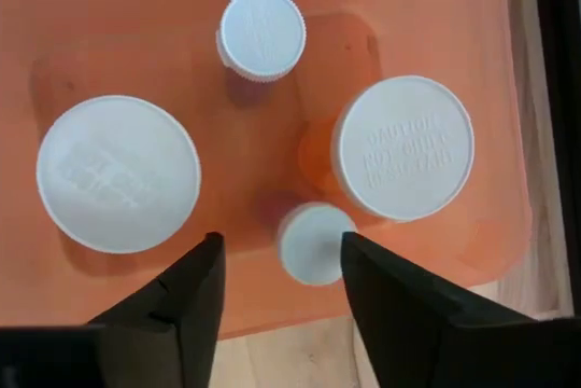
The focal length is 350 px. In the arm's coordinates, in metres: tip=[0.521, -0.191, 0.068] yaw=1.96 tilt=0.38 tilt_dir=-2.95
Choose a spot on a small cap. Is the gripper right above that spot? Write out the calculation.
Small cap: at (314, 243)
Going straight down, the gripper lands at: (292, 250)
Offset right in the picture ≈ 0.007 m
Offset up in the picture ≈ 0.001 m
Picture right, in the arm's axes = (cos(yaw), sin(yaw)) = (cos(1.96), sin(1.96)) = (-0.379, 0.925)
Picture up, in the arm's axes = (-sin(yaw), cos(yaw)) = (-0.925, -0.379)
Move = offset right × picture right + offset up × picture up = 0.007 × (-0.379, 0.925) + 0.001 × (-0.925, -0.379) = (-0.004, 0.006) m
Goal = tip + move = (0.521, -0.191) + (-0.004, 0.006) = (0.517, -0.185) m
Distance to move = √((-0.004)² + 0.006²) = 0.007 m
Lined up (within 0.02 m)? 0.007 < 0.02, so yes
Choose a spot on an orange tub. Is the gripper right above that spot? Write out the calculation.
Orange tub: at (14, 65)
Going straight down, the gripper lands at: (292, 250)
Offset right in the picture ≈ -0.115 m
Offset up in the picture ≈ 0.073 m
Picture right, in the arm's axes = (cos(yaw), sin(yaw)) = (cos(1.96), sin(1.96)) = (-0.379, 0.925)
Picture up, in the arm's axes = (-sin(yaw), cos(yaw)) = (-0.925, -0.379)
Move = offset right × picture right + offset up × picture up = -0.115 × (-0.379, 0.925) + 0.073 × (-0.925, -0.379) = (-0.024, -0.134) m
Goal = tip + move = (0.521, -0.191) + (-0.024, -0.134) = (0.497, -0.325) m
Distance to move = √((-0.024)² + (-0.134)²) = 0.136 m
Lined up (within 0.02 m)? 0.136 ≥ 0.02, so no
